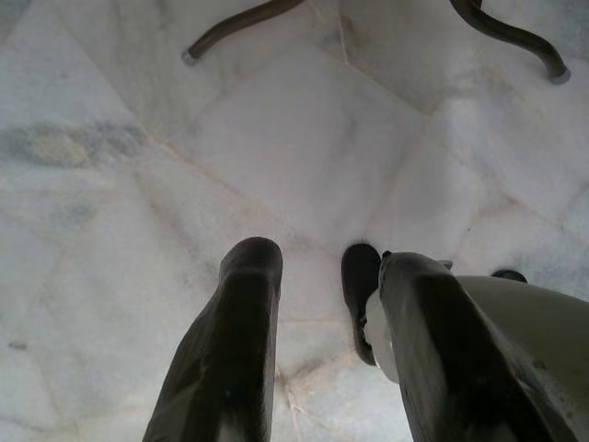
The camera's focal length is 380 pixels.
camera-to-surface at (x=168, y=301) distance:
654 mm
camera-to-surface at (x=177, y=51) distance:
666 mm
camera-to-surface at (x=468, y=152) distance:
645 mm
camera-to-surface at (x=110, y=349) distance:
657 mm
camera-to-surface at (x=205, y=278) distance:
651 mm
camera-to-surface at (x=468, y=40) distance:
653 mm
sensor-to-surface at (x=512, y=86) distance:
648 mm
